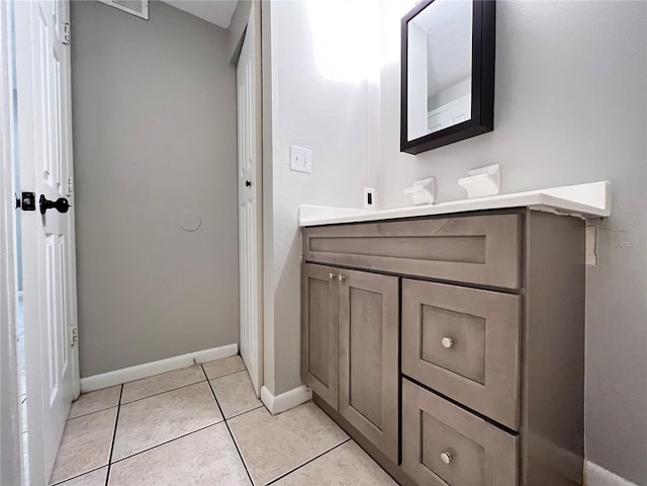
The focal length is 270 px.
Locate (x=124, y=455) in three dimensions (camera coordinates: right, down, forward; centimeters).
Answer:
(-73, 77, 100)

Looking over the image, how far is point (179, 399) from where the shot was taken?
4.43ft

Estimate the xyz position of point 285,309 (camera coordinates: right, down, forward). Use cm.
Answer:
(-18, 31, 127)

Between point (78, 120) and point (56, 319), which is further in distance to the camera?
point (78, 120)

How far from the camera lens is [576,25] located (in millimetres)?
844

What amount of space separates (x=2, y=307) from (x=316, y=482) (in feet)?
3.17

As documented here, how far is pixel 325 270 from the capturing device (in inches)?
44.8

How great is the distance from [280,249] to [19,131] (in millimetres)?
874

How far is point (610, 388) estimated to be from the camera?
2.58 ft

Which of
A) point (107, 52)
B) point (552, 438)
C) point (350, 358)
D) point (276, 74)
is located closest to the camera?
point (552, 438)

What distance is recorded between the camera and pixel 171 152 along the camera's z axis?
1.65 metres

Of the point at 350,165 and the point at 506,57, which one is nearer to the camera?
the point at 506,57

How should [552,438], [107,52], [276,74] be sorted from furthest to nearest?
[107,52] → [276,74] → [552,438]

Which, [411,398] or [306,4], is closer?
[411,398]

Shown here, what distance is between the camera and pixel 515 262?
55cm

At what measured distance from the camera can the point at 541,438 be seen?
2.00 ft

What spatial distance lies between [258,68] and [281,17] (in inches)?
9.2

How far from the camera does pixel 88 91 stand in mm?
1420

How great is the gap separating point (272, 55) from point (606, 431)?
1.79m

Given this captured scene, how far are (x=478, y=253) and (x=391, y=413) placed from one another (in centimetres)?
55

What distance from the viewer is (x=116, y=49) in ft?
4.90

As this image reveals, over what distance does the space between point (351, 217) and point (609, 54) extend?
0.87m

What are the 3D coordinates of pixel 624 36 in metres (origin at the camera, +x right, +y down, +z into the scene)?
(0.83, -0.57, 0.76)
